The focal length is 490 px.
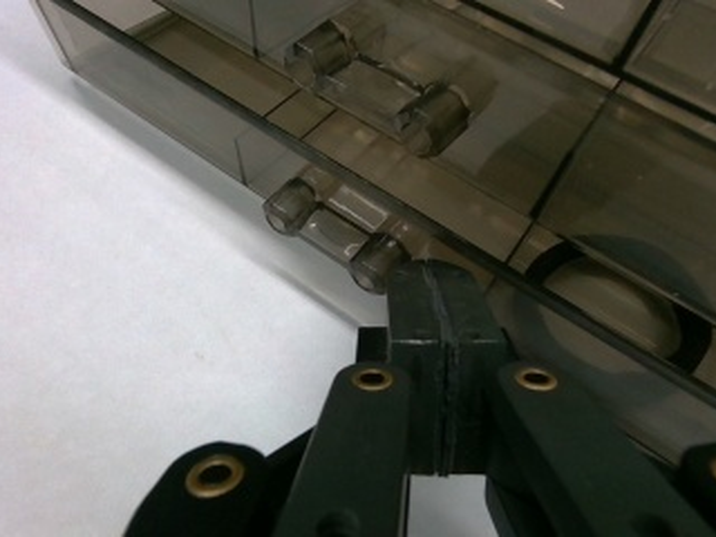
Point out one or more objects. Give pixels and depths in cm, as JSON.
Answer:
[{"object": "latch", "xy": [336, 233], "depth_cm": 10.0}]

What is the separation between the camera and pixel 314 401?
0.112 meters

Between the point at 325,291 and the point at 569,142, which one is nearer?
the point at 569,142

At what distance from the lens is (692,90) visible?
0.062 meters

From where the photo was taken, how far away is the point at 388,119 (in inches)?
3.44

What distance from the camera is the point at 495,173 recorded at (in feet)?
0.301

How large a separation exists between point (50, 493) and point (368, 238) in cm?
8.2

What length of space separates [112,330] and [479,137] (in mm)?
95

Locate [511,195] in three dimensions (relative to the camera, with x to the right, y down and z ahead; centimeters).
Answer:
(3.0, -1.4, 9.3)

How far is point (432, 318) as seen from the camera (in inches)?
3.07

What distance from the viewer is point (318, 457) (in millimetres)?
54

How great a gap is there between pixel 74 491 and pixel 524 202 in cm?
10.7

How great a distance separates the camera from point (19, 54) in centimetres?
16.7

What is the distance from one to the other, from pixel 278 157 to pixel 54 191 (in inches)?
3.02

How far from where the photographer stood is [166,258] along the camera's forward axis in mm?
129

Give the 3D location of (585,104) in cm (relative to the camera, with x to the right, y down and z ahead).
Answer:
(3.5, -2.5, 7.2)

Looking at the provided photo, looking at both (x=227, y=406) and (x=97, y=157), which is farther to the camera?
(x=97, y=157)

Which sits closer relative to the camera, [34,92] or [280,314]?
[280,314]
